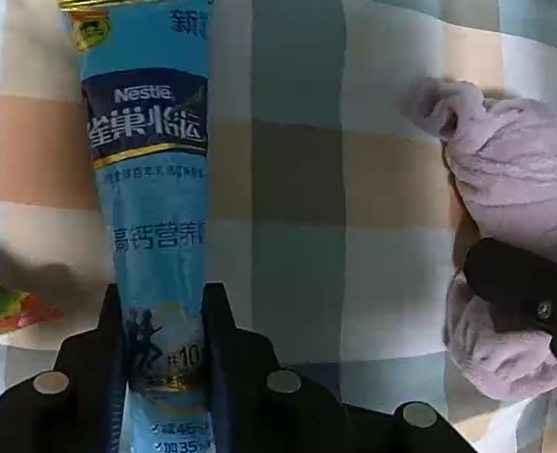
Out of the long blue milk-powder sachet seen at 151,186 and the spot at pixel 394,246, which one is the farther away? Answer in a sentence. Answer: Of the pair the long blue milk-powder sachet seen at 151,186 and the spot at pixel 394,246, the one farther out is the spot at pixel 394,246.
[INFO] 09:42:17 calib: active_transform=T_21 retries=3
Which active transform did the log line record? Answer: T_21
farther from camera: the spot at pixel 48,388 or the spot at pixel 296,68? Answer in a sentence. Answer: As for the spot at pixel 48,388 and the spot at pixel 296,68, the farther away is the spot at pixel 296,68.
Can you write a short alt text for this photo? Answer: A long blue Nestlé sachet between black gripper fingers above a checked cloth.
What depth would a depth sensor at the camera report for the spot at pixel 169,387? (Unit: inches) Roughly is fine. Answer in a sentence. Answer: Relative to the camera, the spot at pixel 169,387 sits at a depth of 4 inches.
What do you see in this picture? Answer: I see a long blue Nestlé packet between black gripper fingers, with a soft lilac fabric item on the right and part of a colourful wrapper on the left, all over a checked cloth.
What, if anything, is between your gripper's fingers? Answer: A long blue Nestlé sachet
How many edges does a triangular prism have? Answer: Nine edges
